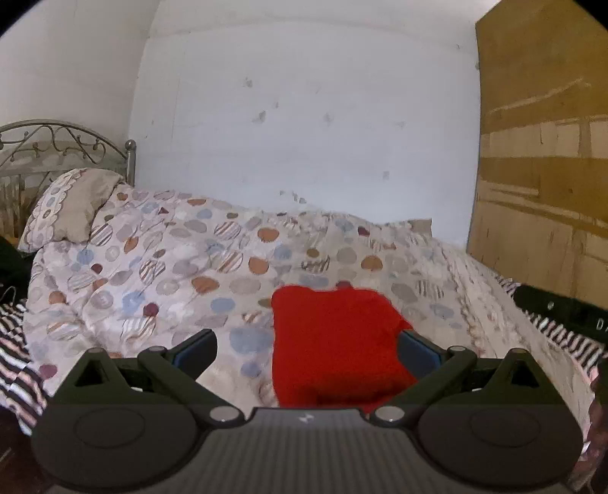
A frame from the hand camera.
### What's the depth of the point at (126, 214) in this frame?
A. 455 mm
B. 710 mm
B. 710 mm

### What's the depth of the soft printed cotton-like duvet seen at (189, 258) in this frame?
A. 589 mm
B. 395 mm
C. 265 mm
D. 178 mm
A. 589 mm

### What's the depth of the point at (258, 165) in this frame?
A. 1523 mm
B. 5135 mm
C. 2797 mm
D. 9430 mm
A. 1523 mm

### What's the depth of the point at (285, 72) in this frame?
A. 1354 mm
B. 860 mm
A. 1354 mm

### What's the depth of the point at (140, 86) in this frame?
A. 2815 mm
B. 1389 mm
B. 1389 mm

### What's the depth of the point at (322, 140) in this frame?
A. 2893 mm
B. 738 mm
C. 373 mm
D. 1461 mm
D. 1461 mm

